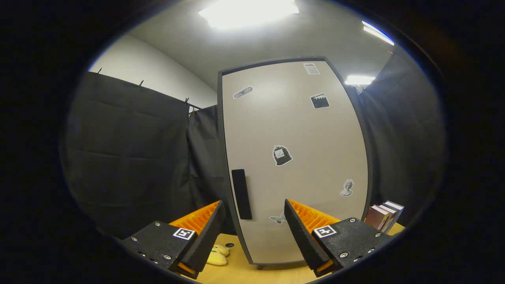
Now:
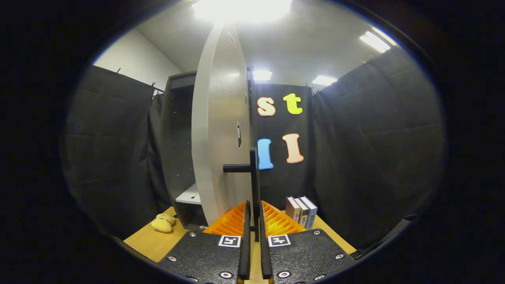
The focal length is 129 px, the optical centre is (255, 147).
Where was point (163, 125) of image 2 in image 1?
[214, 145]
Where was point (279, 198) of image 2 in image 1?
hidden
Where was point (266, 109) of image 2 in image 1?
hidden
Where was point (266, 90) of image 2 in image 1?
hidden
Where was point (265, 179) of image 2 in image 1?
hidden
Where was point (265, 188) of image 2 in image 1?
hidden
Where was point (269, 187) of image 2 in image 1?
hidden
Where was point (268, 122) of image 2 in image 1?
hidden
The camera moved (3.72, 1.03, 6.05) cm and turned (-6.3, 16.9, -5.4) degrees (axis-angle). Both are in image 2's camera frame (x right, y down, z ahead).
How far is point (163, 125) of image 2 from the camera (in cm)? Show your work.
Match in image 1: (214, 145)
Lens distortion: too large to triangulate
Estimated depth ≈ 44.1 cm
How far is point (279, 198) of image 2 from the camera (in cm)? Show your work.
Match in image 1: hidden, so can't triangulate
Estimated depth ≈ 118.0 cm
